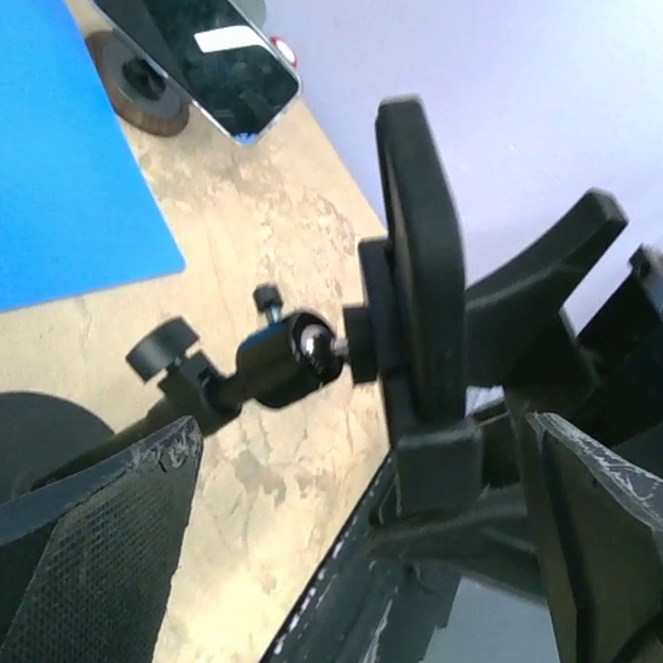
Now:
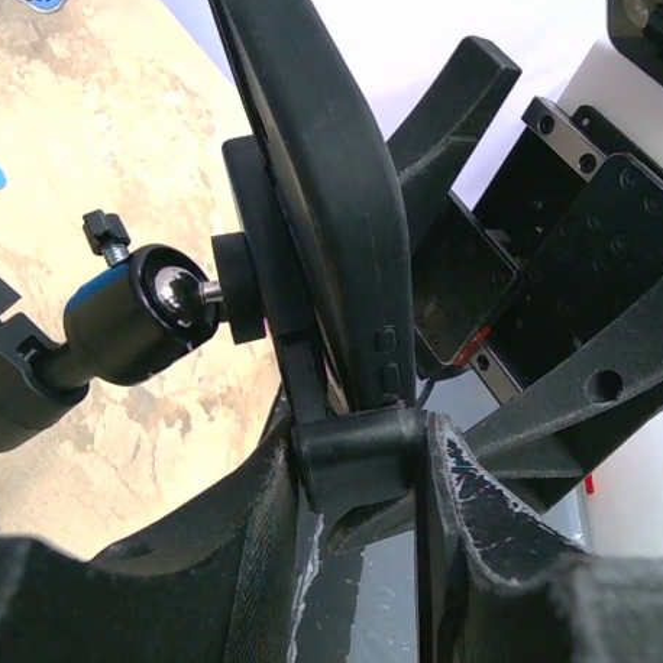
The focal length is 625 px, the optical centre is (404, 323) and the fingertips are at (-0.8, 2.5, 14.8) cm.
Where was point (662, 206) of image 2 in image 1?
out of view
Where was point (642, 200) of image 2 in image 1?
out of view
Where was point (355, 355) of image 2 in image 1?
[426, 374]
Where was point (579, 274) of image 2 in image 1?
[640, 396]
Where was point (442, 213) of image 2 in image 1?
[546, 326]
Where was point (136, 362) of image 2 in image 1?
[280, 390]
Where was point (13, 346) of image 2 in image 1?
[195, 374]
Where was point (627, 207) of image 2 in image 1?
out of view
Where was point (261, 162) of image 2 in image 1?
[387, 252]
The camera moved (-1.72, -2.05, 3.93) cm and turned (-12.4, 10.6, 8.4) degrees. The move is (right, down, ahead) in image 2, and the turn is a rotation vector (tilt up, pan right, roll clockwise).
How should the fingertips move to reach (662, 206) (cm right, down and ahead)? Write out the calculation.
Match in image 1: out of view, so can't triangulate
Depth ≈ 16.8 cm
Right of the camera = (x - centre x) · depth / focal length = (662 - 404) · 16.8 / 625 = 6.9 cm
Down from the camera = (y - centre y) · depth / focal length = (206 - 323) · 16.8 / 625 = -3.1 cm
Offset = (right, down, depth) - fingertips = (6.9, -3.1, 16.8) - (-0.8, 2.5, 14.8) = (7.7, -5.6, 2.0) cm
If I closed now, would that point be between the fingertips? no
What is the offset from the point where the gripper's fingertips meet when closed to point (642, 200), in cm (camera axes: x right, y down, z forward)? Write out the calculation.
Match in image 1: out of view, so can't triangulate
Depth ≈ 17.2 cm
Right of the camera = (x - centre x) · depth / focal length = (642 - 404) · 17.2 / 625 = 6.5 cm
Down from the camera = (y - centre y) · depth / focal length = (200 - 323) · 17.2 / 625 = -3.4 cm
Offset = (right, down, depth) - fingertips = (6.5, -3.4, 17.2) - (-0.8, 2.5, 14.8) = (7.3, -5.9, 2.4) cm
If I closed now, would that point be between the fingertips? no
